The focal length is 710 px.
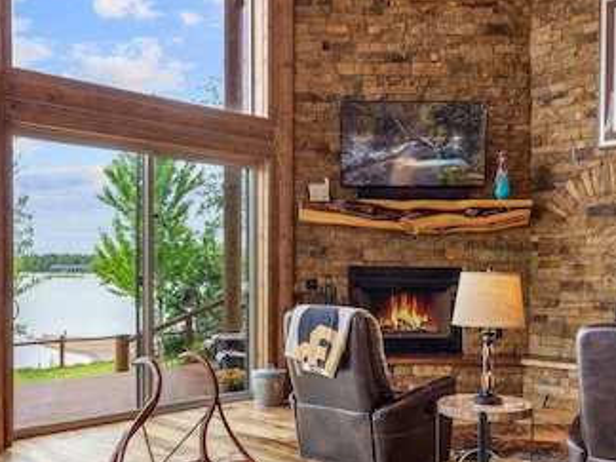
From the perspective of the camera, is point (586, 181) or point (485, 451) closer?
point (485, 451)

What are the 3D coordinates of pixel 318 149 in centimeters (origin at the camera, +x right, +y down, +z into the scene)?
(11, -77, 679)

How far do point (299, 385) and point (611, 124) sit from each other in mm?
3832

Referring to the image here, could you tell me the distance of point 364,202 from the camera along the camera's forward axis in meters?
6.49

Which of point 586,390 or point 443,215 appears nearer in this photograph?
point 586,390

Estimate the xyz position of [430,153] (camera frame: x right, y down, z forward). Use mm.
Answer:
(1166, -733, 6662)

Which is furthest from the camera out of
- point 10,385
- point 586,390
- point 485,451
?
point 10,385

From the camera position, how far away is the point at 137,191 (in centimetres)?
595

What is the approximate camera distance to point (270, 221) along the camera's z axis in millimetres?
6657

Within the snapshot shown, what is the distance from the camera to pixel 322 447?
13.6ft

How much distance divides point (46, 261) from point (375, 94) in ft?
10.8

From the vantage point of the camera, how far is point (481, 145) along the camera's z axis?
21.8 ft

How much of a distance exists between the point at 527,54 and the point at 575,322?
2606 mm

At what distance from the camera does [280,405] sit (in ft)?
20.9

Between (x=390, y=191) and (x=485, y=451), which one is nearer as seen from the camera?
(x=485, y=451)

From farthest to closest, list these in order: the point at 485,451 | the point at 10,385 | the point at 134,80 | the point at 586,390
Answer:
the point at 134,80 > the point at 10,385 > the point at 485,451 > the point at 586,390

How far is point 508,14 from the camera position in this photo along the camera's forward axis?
22.2ft

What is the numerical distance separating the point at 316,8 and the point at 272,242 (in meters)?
2.26

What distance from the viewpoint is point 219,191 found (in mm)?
6546

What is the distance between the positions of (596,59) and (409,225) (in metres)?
2.23

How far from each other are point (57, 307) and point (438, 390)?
3.08 meters

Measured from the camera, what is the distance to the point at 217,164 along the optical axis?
6536mm

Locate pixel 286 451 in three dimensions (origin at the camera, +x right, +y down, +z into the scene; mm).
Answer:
(-145, 1499, 4747)
